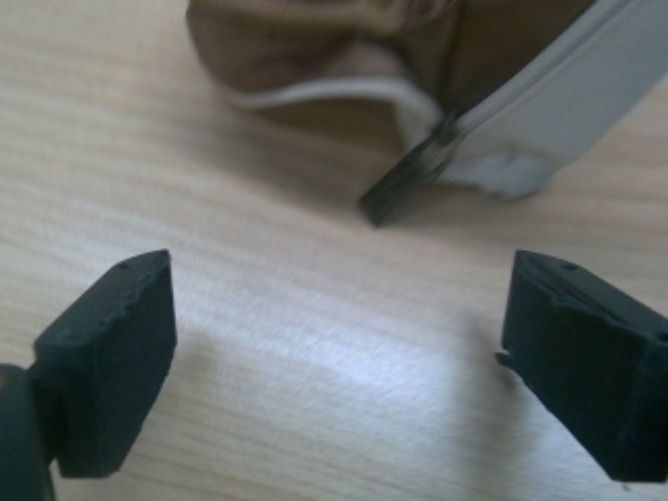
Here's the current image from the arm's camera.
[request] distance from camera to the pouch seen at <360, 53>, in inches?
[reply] 3.9in
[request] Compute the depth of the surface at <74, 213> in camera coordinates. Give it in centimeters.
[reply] 12.7cm
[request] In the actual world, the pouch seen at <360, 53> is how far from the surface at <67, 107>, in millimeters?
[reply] 107mm
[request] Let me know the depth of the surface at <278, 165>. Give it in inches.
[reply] 5.4in
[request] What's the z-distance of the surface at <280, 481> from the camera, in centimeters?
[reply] 9.7cm
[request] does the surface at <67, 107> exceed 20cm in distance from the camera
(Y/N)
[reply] N
